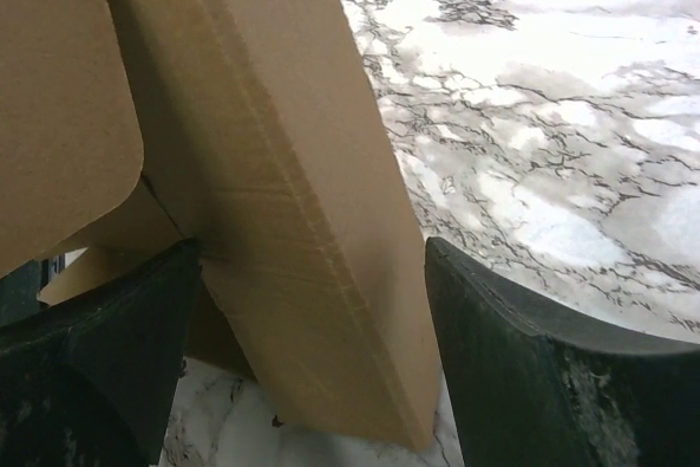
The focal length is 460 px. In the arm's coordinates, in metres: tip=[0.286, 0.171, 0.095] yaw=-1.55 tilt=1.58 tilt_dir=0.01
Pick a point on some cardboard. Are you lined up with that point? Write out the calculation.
Cardboard: pixel (45, 154)
Spot straight below the gripper: (310, 247)
Error right in the image ~ -0.012 m
Error up in the image ~ -0.022 m (measured parallel to the ground, though from here the point appears above the landing spot)
Image right, in the arm's axes = (cos(yaw), sin(yaw)) = (cos(-1.55), sin(-1.55)) = (0.021, -1.000)
Image up, in the arm's axes = (-sin(yaw), cos(yaw)) = (1.000, 0.021)
Move = error right * image right + error up * image up = -0.012 * (0.021, -1.000) + (-0.022) * (1.000, 0.021) = (-0.022, 0.012) m
Goal = tip + move = (0.286, 0.171) + (-0.022, 0.012) = (0.264, 0.183) m
Distance to move = sqrt((-0.022)**2 + 0.012**2) = 0.025 m
Lined up (within 0.02 m)? 0.025 >= 0.02, so no
